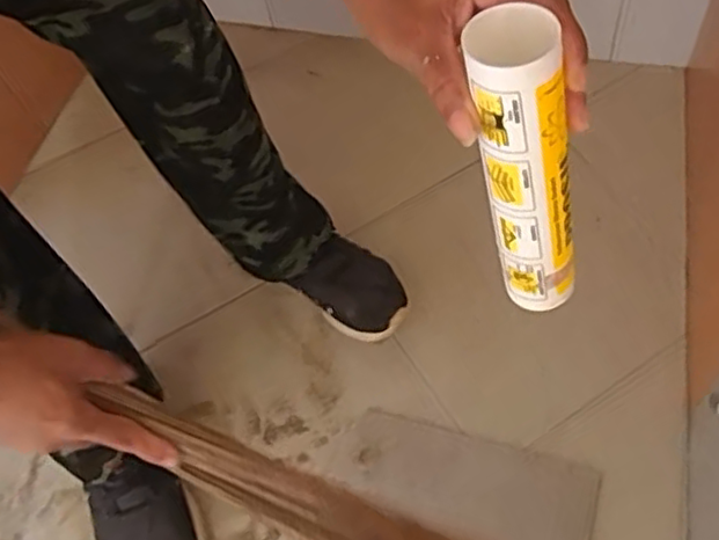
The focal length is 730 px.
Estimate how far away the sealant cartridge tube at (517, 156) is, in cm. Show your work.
Opposite edges: (502, 3), (554, 310)
Real size ≈ 19.0 cm
Apparent size = √((554 - 502)² + (310 - 3)²) = 311 px
Distance = focal length × real size / apparent size = 730 × 19.0 / 311 = 44.6 cm
